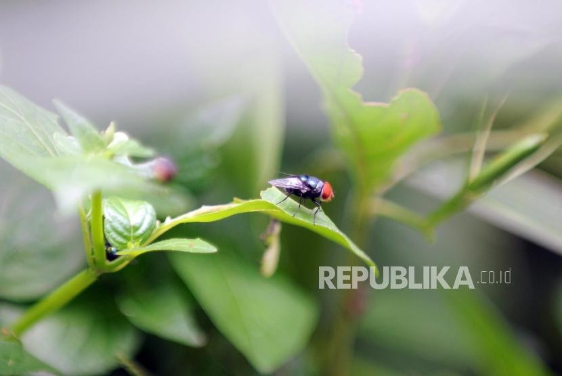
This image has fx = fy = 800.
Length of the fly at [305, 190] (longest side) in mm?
10
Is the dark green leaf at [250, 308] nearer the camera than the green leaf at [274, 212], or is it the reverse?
green leaf
